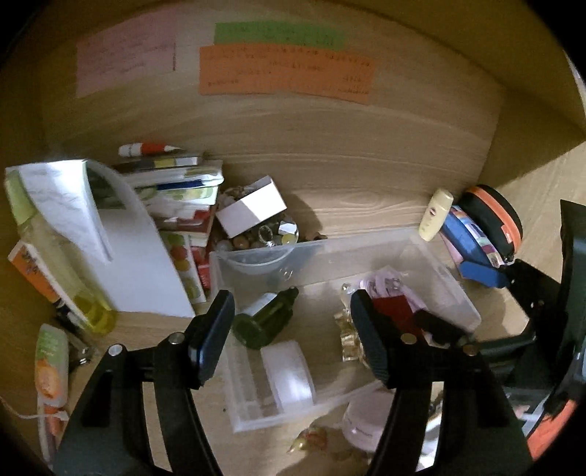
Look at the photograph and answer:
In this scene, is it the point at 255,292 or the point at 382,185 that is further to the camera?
the point at 382,185

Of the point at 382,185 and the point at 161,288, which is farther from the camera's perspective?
the point at 382,185

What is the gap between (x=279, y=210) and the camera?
0.24 meters

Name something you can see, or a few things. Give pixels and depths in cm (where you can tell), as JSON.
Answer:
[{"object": "dark green bottle", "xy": [264, 322], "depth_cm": 19.0}, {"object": "white box", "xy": [253, 209], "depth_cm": 23.6}, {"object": "clear plastic bin", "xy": [366, 240]}]

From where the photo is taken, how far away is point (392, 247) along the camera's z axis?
287 millimetres

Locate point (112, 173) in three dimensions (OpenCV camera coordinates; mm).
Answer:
(-103, -38, 93)

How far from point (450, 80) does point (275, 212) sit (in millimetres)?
342

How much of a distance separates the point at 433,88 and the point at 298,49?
8.13 inches

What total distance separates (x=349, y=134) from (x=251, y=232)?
7.15 inches

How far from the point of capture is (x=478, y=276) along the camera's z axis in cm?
27.4

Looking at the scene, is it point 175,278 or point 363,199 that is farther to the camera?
point 363,199

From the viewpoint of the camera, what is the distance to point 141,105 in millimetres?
185

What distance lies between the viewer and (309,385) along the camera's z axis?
14.3 cm

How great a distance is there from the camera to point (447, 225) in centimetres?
34.4

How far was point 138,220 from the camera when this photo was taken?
13.6cm

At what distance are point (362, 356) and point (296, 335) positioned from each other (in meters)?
0.08

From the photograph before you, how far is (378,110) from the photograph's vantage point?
25.3cm

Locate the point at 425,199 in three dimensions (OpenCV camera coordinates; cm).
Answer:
(24.9, -7.6, 37.7)
